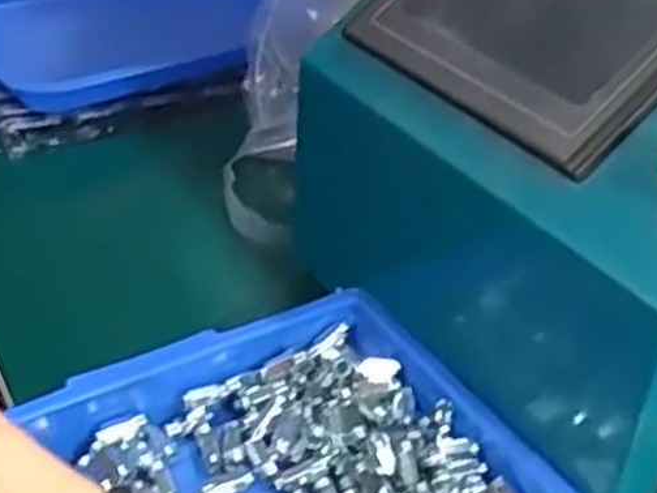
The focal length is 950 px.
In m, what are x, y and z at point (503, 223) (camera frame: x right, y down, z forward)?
(0.118, -0.016, 0.633)

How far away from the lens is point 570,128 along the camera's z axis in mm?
455

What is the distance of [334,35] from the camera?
583 mm

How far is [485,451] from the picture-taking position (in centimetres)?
50.3

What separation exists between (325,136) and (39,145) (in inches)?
11.77

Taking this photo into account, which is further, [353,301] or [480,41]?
[353,301]

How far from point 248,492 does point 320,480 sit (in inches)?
1.51

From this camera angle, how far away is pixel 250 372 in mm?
552

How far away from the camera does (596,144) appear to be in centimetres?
44.8

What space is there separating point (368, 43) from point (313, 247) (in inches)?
7.00

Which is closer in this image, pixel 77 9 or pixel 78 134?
pixel 78 134

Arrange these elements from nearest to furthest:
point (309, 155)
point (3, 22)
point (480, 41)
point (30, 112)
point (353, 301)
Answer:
point (480, 41) < point (353, 301) < point (309, 155) < point (30, 112) < point (3, 22)

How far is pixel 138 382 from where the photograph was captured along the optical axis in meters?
0.521

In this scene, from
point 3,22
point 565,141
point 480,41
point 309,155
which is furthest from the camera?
point 3,22

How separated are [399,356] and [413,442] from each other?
5.6cm

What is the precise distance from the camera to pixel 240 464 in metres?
0.518

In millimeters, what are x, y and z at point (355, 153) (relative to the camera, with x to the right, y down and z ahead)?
(18, -64, 647)

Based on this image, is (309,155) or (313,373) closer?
(313,373)

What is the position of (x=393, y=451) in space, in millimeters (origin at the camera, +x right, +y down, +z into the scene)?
(35, 110, 516)

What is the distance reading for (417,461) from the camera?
1.675 feet

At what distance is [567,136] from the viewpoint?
45.4 centimetres

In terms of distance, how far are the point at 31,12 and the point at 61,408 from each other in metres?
0.644

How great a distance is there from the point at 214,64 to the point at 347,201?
282 mm
